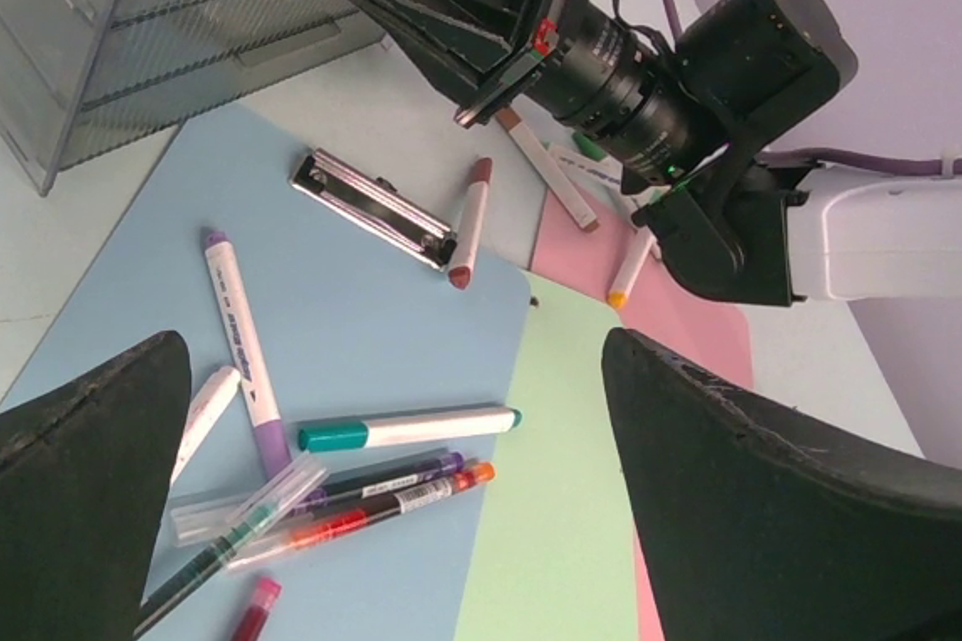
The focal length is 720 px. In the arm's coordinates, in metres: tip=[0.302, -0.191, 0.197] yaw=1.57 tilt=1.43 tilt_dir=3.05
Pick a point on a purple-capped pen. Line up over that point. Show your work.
Purple-capped pen: pixel (244, 351)
Where the gripper would land: (149, 499)
Error right in the image ~ 0.028 m
Error up in the image ~ 0.065 m
Image right, in the arm's axes = (cos(yaw), sin(yaw)) = (cos(1.57), sin(1.57)) = (0.001, 1.000)
Image up, in the arm's axes = (-sin(yaw), cos(yaw)) = (-1.000, 0.001)
Move = error right * image right + error up * image up = 0.028 * (0.001, 1.000) + 0.065 * (-1.000, 0.001) = (-0.065, 0.028) m
Target = tip + move = (0.302, -0.191) + (-0.065, 0.028) = (0.237, -0.163) m
Distance to move = sqrt((-0.065)**2 + 0.028**2) = 0.071 m
Lined up already (within 0.02 m)? 0.071 >= 0.02, so no
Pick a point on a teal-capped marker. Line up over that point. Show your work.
Teal-capped marker: pixel (408, 428)
Where the gripper would land: (149, 499)
Error right in the image ~ 0.112 m
Error up in the image ~ 0.042 m
Image right, in the arm's axes = (cos(yaw), sin(yaw)) = (cos(1.57), sin(1.57)) = (0.001, 1.000)
Image up, in the arm's axes = (-sin(yaw), cos(yaw)) = (-1.000, 0.001)
Move = error right * image right + error up * image up = 0.112 * (0.001, 1.000) + 0.042 * (-1.000, 0.001) = (-0.042, 0.112) m
Target = tip + move = (0.302, -0.191) + (-0.042, 0.112) = (0.260, -0.079) m
Distance to move = sqrt((-0.042)**2 + 0.112**2) = 0.120 m
Lined up already (within 0.02 m)? 0.120 >= 0.02, so no
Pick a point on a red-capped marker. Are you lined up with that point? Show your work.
Red-capped marker: pixel (472, 222)
Where the gripper would land: (149, 499)
Error right in the image ~ 0.152 m
Error up in the image ~ 0.168 m
Image right, in the arm's axes = (cos(yaw), sin(yaw)) = (cos(1.57), sin(1.57)) = (0.001, 1.000)
Image up, in the arm's axes = (-sin(yaw), cos(yaw)) = (-1.000, 0.001)
Move = error right * image right + error up * image up = 0.152 * (0.001, 1.000) + 0.168 * (-1.000, 0.001) = (-0.168, 0.152) m
Target = tip + move = (0.302, -0.191) + (-0.168, 0.152) = (0.134, -0.039) m
Distance to move = sqrt((-0.168)**2 + 0.152**2) = 0.227 m
Lined up (within 0.02 m)? 0.227 >= 0.02, so no
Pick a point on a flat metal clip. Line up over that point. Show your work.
Flat metal clip: pixel (371, 207)
Where the gripper would land: (149, 499)
Error right in the image ~ 0.090 m
Error up in the image ~ 0.162 m
Image right, in the arm's axes = (cos(yaw), sin(yaw)) = (cos(1.57), sin(1.57)) = (0.001, 1.000)
Image up, in the arm's axes = (-sin(yaw), cos(yaw)) = (-1.000, 0.001)
Move = error right * image right + error up * image up = 0.090 * (0.001, 1.000) + 0.162 * (-1.000, 0.001) = (-0.162, 0.090) m
Target = tip + move = (0.302, -0.191) + (-0.162, 0.090) = (0.140, -0.101) m
Distance to move = sqrt((-0.162)**2 + 0.090**2) = 0.185 m
Lined up already (within 0.02 m)? 0.185 >= 0.02, so no
